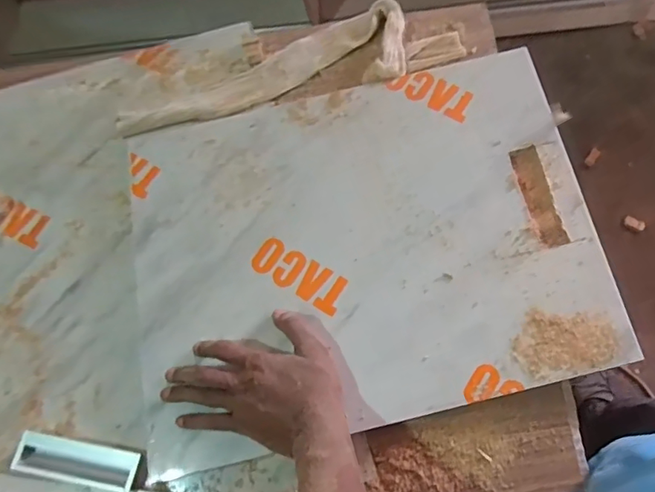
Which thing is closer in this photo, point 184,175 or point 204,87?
point 184,175

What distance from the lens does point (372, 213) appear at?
22.95 inches

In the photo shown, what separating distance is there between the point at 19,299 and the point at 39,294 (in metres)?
0.024

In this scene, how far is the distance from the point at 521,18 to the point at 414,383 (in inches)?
60.79

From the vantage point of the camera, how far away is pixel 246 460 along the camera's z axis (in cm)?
53.9

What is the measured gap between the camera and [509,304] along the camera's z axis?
1.676 ft

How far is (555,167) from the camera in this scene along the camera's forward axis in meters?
0.554

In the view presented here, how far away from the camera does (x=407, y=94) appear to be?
2.059ft

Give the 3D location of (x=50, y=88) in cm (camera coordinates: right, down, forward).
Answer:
(-37.1, -21.4, 79.3)

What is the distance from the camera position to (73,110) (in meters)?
0.764

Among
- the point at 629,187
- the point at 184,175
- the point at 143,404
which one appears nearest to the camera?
the point at 143,404

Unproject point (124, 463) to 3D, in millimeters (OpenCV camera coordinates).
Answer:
(-200, 220, 558)

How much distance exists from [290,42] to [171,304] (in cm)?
37.9

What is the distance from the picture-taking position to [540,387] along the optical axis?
49.2cm

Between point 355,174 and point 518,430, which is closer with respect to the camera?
point 518,430

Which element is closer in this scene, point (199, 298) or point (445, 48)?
point (199, 298)

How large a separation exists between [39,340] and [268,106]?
1.247 ft

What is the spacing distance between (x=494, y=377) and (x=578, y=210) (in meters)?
0.206

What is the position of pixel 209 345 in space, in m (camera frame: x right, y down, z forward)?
(-0.115, 0.101, 0.546)

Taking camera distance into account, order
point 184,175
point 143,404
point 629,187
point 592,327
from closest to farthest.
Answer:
point 592,327, point 143,404, point 184,175, point 629,187

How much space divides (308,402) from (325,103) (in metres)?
0.362

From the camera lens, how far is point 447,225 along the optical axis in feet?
1.822

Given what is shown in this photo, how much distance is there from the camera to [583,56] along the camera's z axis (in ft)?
5.275
